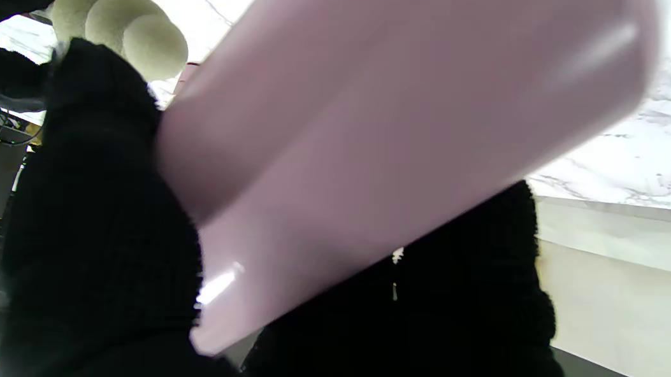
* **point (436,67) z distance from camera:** 7.1 cm
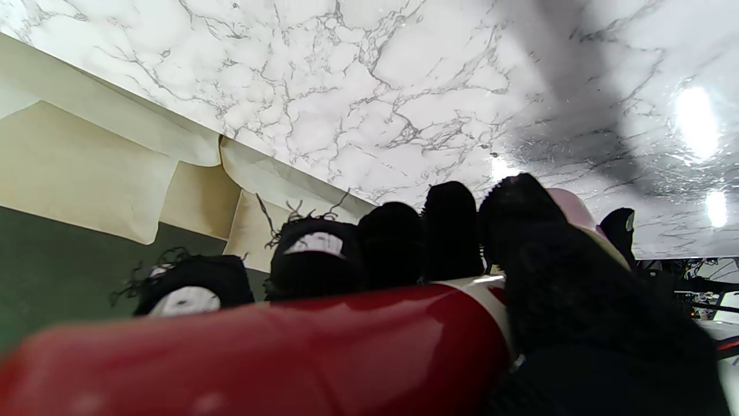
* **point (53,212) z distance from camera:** 40.7 cm
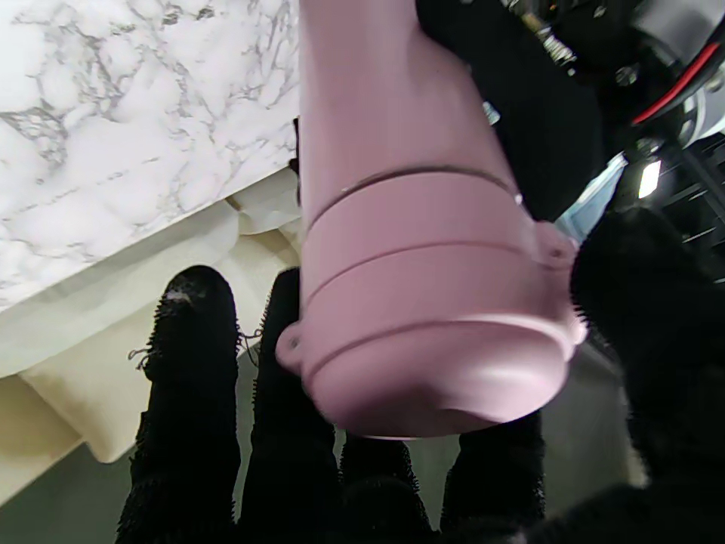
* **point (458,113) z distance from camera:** 10.5 cm
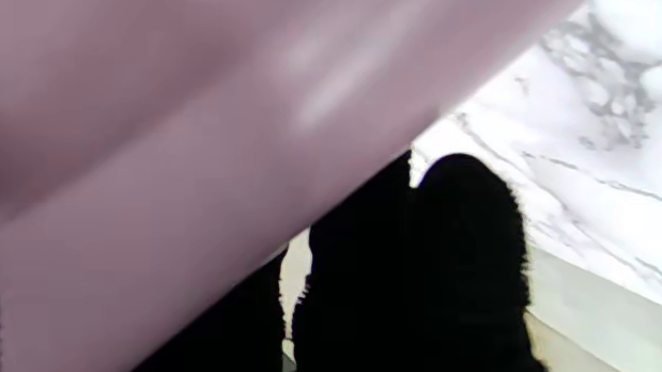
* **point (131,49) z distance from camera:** 7.4 cm
